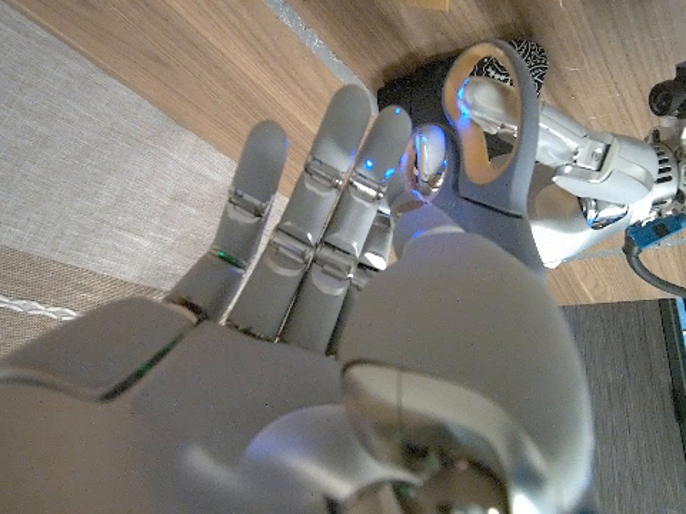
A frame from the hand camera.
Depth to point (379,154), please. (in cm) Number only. 11.5
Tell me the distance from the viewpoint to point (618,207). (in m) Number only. 0.192
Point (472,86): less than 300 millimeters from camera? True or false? true
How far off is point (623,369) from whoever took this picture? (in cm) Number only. 155.9
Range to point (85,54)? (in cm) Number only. 42.6
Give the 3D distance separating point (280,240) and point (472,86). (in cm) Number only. 11.6
